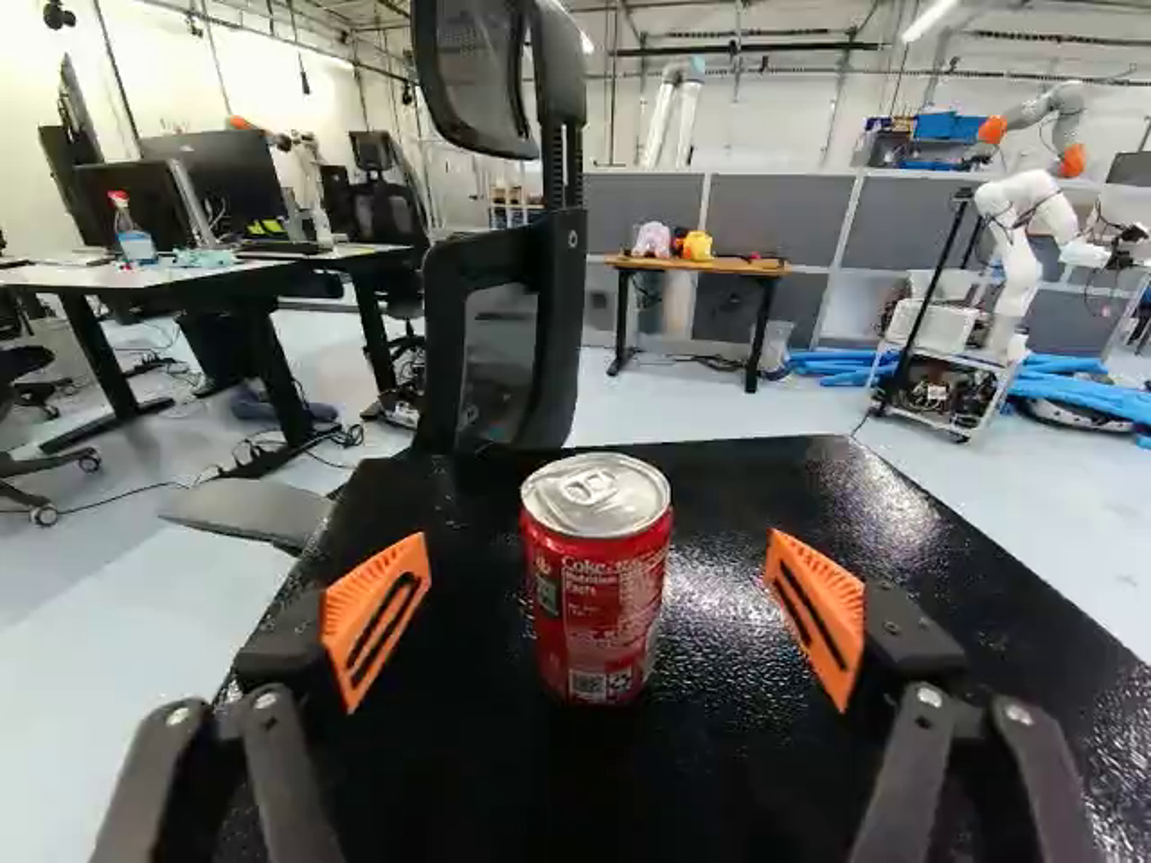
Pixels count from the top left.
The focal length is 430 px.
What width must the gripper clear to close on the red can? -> approx. 5.1 centimeters
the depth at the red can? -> approx. 15.4 centimeters
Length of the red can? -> approx. 10.8 centimeters
